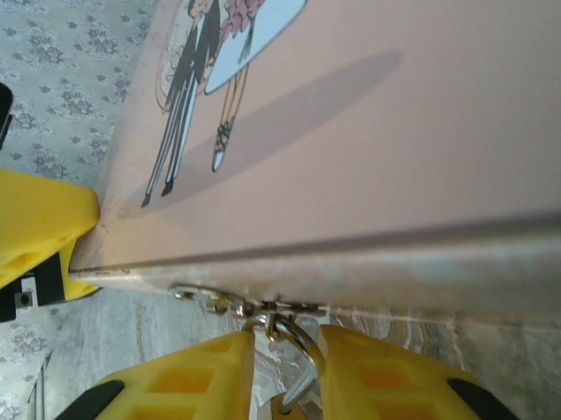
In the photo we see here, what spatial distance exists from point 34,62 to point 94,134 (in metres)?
0.13

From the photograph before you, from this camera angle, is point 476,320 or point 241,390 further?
point 476,320

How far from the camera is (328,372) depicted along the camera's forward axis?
0.07 metres

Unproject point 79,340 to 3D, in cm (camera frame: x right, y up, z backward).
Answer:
(-26.4, -17.1, -44.8)

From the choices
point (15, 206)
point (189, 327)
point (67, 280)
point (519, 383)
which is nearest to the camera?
point (519, 383)

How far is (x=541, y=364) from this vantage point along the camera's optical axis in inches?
3.32

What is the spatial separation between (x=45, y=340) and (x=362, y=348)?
69.3 cm

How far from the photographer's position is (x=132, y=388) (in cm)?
6.1

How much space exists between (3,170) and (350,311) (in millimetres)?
134

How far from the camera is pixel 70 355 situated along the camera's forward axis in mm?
462

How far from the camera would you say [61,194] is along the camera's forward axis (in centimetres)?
12.9

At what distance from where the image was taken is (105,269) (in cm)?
11.3

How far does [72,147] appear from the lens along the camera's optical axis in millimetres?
582

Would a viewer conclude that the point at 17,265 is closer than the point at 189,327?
Yes

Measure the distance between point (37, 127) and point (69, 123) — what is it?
0.149 feet

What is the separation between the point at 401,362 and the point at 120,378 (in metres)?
0.06

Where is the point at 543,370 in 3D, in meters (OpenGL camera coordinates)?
(0.065, -0.039, -0.084)

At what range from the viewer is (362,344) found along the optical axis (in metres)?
0.08

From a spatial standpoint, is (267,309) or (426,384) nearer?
(426,384)

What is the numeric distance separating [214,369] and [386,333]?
0.07m

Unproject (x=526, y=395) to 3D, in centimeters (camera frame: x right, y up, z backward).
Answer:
(6.1, -4.6, -8.5)

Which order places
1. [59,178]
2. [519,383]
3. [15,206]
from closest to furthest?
1. [519,383]
2. [15,206]
3. [59,178]

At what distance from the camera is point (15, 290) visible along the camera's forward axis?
0.19m
